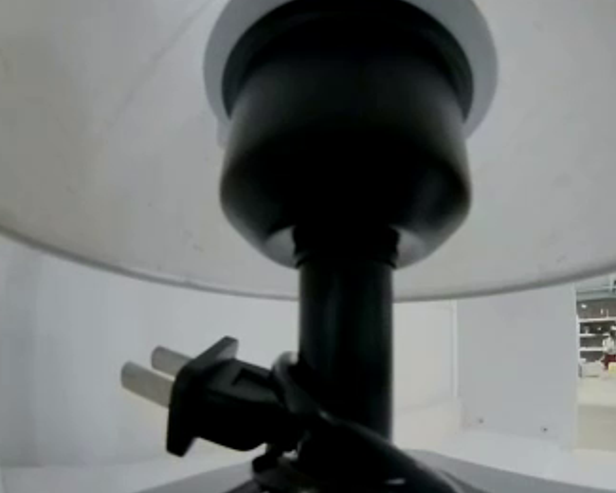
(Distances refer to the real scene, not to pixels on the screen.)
[INFO] d(the point at x=507, y=347, the point at x=215, y=315): 50.2 centimeters
[INFO] d(the point at x=541, y=435, the point at x=99, y=328): 65.2 centimeters
[INFO] d(the point at x=245, y=349, the point at x=442, y=359): 38.7 centimeters
